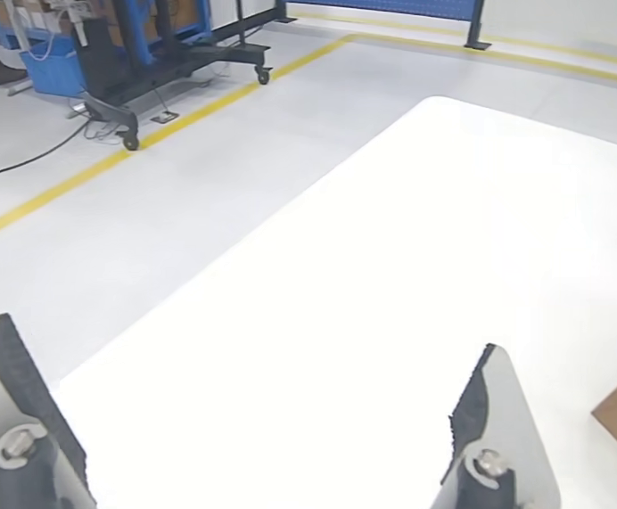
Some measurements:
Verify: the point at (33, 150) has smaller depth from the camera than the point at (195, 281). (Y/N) N
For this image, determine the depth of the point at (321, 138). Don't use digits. Two hundred nine centimetres
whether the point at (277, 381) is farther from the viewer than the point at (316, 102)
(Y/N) N
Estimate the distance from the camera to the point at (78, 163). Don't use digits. One hundred ninety-seven centimetres
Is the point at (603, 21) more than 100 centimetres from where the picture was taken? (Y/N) Y
